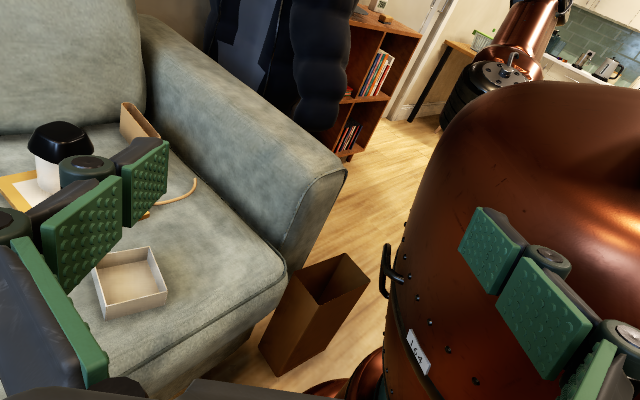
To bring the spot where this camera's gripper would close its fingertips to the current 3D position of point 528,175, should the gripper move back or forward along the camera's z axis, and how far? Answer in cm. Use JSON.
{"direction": "forward", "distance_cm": 10.6}

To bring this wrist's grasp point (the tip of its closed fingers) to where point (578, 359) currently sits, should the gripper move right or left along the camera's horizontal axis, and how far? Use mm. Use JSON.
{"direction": "right", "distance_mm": 75}

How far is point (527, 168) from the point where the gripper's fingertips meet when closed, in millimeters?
191

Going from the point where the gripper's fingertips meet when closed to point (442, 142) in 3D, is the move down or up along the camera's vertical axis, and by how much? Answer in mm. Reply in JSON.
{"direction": "up", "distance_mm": 60}

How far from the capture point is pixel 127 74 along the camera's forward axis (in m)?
0.978

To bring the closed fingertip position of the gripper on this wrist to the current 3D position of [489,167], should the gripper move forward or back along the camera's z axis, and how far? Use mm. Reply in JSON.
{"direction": "forward", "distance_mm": 133}

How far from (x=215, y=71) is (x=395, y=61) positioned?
4.335ft

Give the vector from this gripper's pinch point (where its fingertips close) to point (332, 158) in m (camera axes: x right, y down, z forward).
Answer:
(0.029, -0.101, 0.747)

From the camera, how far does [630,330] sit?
0.347 ft

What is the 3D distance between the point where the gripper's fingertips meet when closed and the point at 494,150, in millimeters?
204

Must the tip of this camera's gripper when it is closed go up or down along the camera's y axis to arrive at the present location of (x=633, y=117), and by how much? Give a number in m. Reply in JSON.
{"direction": "up", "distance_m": 0.076}

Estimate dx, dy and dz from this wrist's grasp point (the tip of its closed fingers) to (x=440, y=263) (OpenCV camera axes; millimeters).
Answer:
(109, 59, 175)

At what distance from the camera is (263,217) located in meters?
0.926

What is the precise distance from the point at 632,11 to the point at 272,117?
476.8 cm

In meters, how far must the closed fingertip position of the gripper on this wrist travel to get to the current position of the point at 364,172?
2.234

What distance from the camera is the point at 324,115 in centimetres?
111.5

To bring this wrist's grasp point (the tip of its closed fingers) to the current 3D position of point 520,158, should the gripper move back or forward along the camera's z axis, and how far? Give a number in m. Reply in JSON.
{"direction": "forward", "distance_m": 0.120}

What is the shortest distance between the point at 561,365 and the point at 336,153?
6.830ft

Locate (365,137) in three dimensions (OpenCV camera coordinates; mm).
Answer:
(283, -388, 2330)

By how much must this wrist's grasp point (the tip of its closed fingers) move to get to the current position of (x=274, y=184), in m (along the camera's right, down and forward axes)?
(-0.108, -0.036, 0.702)
